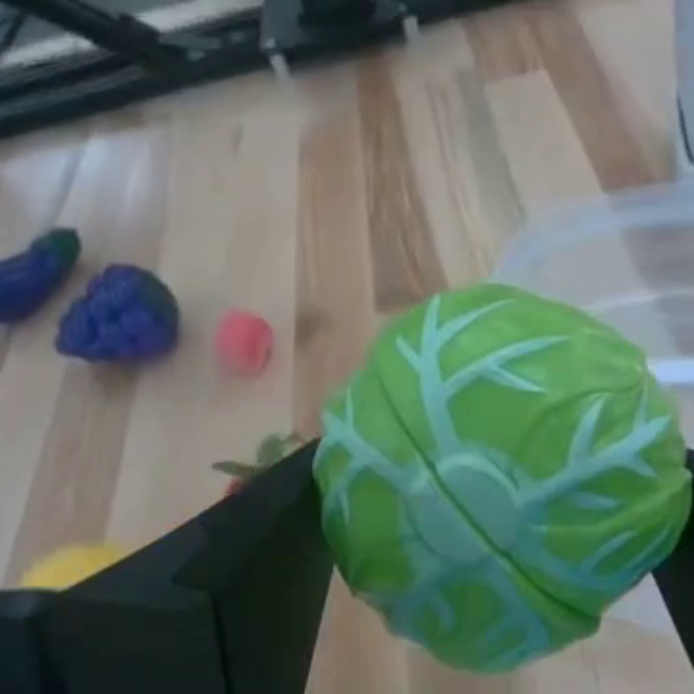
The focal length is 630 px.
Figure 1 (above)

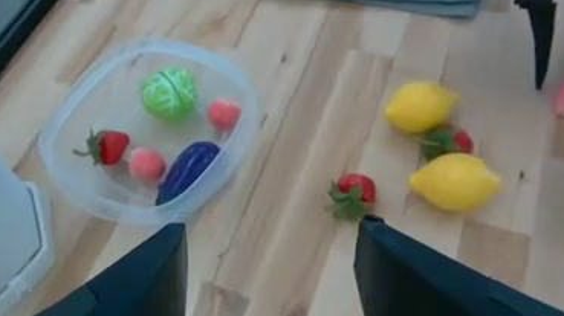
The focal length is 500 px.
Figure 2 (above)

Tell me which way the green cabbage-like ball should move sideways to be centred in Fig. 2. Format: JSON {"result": "right"}
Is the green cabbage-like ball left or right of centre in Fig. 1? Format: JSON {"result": "right"}
